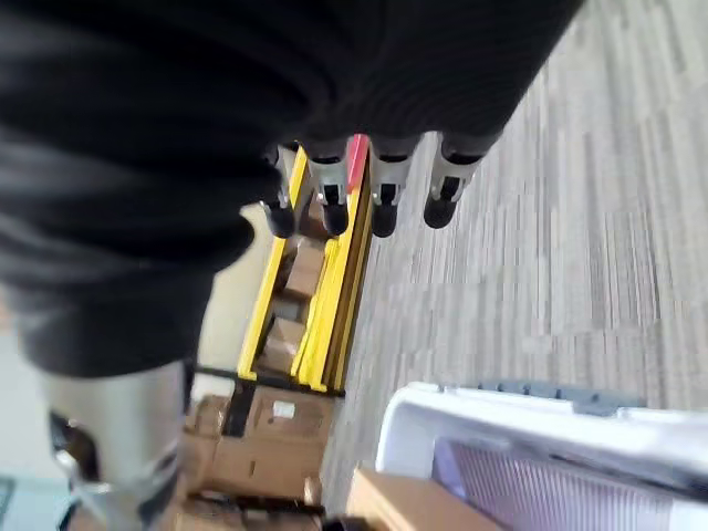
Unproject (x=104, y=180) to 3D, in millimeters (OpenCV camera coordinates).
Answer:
(-40, -17, 61)

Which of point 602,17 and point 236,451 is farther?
point 236,451

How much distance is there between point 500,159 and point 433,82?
1323 mm

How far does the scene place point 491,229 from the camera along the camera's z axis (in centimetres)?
115.4

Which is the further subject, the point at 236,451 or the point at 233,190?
the point at 236,451

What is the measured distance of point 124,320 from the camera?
0.100 metres

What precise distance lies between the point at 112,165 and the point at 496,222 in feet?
4.042

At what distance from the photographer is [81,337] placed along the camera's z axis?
0.323ft

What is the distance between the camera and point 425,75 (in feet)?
0.236

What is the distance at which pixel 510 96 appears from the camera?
81 millimetres

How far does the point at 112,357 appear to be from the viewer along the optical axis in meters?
0.105

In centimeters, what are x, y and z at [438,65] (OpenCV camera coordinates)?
(2.0, -4.3, 6.9)

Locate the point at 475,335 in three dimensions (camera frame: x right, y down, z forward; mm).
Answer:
(429, 167, 1087)

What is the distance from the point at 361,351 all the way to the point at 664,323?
54.31 inches

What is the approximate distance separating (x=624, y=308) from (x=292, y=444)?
5.313 ft

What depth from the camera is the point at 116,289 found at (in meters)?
0.093

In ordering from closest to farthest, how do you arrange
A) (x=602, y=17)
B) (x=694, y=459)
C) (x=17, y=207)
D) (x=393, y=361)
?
(x=17, y=207), (x=694, y=459), (x=602, y=17), (x=393, y=361)

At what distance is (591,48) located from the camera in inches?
37.46

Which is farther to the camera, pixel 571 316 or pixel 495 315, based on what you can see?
pixel 495 315

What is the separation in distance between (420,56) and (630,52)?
45.29 inches

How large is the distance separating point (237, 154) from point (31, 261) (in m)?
0.051

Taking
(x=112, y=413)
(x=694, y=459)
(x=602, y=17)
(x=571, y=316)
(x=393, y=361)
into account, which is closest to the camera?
(x=112, y=413)

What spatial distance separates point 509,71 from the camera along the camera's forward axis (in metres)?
0.072
